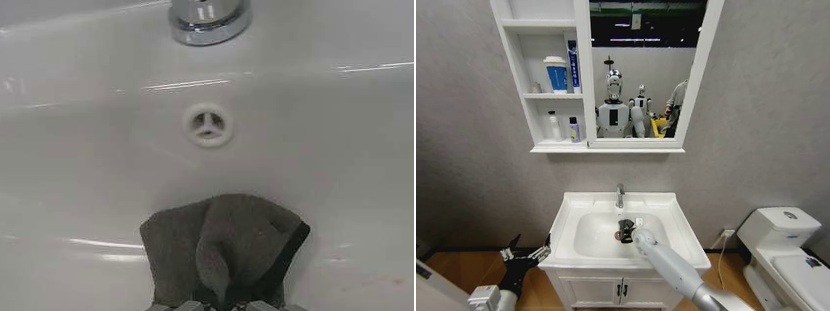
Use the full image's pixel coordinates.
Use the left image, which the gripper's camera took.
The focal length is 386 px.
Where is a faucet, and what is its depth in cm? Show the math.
Position in the image: (206, 14)
Edge pixels: (170, 8), (250, 3)
Apparent span = sqrt((250 - 170)**2 + (8 - 3)**2) = 80 px
Actual span ~ 4.6 cm
Distance from the camera = focal length * actual span / apparent span = 386 * 4.6 / 80 = 22.2 cm
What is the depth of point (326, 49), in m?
0.202
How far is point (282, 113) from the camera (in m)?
0.207
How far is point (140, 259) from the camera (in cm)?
27.2
